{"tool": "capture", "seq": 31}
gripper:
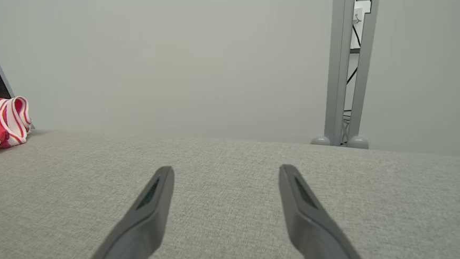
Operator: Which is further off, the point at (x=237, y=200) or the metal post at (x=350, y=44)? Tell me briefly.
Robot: the metal post at (x=350, y=44)
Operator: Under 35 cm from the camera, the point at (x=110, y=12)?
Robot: no
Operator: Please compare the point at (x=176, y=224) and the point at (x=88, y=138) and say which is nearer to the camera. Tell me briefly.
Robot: The point at (x=176, y=224) is closest.
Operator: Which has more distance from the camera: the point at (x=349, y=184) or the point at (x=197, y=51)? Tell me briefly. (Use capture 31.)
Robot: The point at (x=197, y=51) is further.
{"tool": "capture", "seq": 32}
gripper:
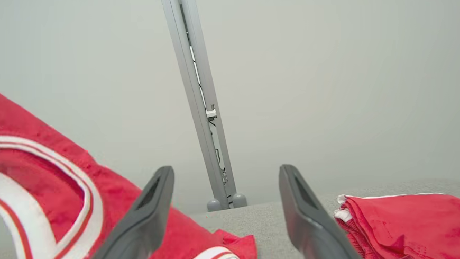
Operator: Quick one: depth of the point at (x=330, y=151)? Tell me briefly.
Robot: The point at (x=330, y=151) sits about 68.3 cm away.
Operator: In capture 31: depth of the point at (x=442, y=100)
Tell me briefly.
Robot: 45.5 cm or so.
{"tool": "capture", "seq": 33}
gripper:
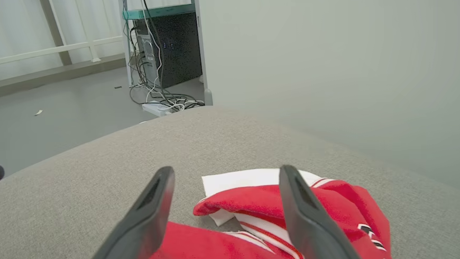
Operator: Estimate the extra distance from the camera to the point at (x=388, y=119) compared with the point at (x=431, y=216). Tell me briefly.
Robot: The point at (x=388, y=119) is 33.5 cm farther back.
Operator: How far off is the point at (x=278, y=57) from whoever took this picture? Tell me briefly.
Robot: I'd say 76.7 cm.
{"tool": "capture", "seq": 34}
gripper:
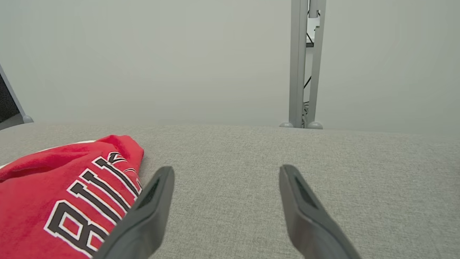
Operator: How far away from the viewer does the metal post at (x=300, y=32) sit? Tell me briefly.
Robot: It's 60.2 cm away.
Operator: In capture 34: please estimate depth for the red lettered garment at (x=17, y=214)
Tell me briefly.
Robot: Its depth is about 16.9 cm.
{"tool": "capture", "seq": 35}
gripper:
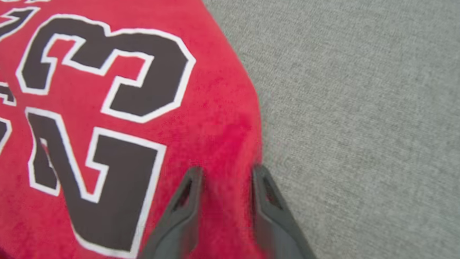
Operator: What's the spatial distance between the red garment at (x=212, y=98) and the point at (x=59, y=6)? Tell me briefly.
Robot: Just about 9.1 cm.
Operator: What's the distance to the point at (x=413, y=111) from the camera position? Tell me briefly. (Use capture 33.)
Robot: I'd say 55.1 cm.
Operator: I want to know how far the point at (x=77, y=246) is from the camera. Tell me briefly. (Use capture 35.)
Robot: 9.2 cm from the camera.
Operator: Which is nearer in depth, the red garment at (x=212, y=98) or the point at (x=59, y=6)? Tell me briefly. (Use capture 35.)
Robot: The closer one is the red garment at (x=212, y=98).
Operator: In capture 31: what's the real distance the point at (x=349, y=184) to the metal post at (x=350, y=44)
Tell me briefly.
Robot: Best guess: 36.0 cm.
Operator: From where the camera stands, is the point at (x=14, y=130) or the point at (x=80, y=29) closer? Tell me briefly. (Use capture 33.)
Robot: The point at (x=14, y=130) is nearer the lens.
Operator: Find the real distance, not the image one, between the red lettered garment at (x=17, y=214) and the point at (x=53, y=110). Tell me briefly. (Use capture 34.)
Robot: Around 89.2 cm, point to point.
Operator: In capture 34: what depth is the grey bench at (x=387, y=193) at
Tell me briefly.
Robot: Close to 24.3 cm.
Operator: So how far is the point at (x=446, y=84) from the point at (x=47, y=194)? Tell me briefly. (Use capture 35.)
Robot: It comes to 19.1 cm.
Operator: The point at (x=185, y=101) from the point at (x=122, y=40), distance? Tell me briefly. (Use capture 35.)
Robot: It comes to 4.0 cm.
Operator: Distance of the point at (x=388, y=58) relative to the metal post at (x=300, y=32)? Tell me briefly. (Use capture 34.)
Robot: Around 19.4 cm.
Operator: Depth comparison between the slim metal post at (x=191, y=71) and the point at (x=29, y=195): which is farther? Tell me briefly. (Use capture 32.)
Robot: The slim metal post at (x=191, y=71), it's more distant.
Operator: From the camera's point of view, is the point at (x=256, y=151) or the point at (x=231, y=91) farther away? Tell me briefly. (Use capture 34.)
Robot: I think the point at (x=231, y=91).
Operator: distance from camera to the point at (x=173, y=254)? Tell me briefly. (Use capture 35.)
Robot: It's roughly 6.1 cm from the lens.
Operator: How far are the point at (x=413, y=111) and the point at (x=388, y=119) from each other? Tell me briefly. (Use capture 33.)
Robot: Best guess: 5.3 cm.
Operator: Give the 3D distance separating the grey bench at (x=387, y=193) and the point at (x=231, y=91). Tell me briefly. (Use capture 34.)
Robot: They're about 50.6 cm apart.
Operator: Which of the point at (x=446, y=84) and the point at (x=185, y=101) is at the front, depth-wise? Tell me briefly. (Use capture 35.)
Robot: The closer one is the point at (x=185, y=101).
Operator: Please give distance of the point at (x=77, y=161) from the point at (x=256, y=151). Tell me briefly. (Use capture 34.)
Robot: That's roughly 20.0 cm.
